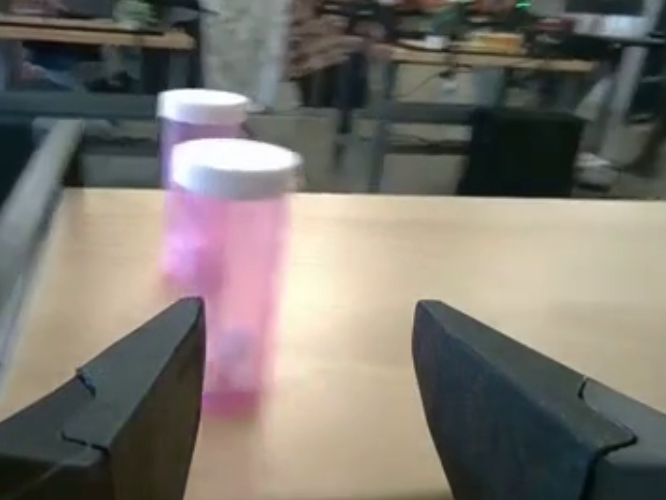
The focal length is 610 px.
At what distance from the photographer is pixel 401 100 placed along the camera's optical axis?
3342 mm

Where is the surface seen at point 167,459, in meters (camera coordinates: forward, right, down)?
(0.074, -0.021, 0.026)

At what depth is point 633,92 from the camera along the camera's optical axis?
3.948 m

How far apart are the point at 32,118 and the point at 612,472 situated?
108.26 inches

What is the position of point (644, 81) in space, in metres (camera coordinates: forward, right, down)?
(3.928, 1.917, -1.050)

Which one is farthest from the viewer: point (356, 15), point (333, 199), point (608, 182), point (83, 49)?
point (608, 182)

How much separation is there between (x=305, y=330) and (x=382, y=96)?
3.338m

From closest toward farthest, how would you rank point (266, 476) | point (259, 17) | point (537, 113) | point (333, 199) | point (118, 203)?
point (266, 476) < point (118, 203) < point (333, 199) < point (537, 113) < point (259, 17)

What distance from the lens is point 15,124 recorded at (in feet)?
7.551

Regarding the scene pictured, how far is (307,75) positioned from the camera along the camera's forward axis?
480.2 cm

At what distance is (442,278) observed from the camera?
245 mm

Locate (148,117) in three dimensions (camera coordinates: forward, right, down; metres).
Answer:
(2.686, -0.850, -0.610)

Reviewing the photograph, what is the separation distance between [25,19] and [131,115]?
58.9 cm

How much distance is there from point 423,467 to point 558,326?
0.097 meters

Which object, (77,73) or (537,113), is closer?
(77,73)

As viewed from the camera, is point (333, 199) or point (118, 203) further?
point (333, 199)

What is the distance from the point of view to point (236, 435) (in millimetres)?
145

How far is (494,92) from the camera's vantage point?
3.568m

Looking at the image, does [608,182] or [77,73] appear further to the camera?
[608,182]

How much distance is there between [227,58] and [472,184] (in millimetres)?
2326

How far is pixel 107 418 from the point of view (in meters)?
0.062

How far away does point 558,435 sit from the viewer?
70 millimetres

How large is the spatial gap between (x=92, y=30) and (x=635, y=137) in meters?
3.387
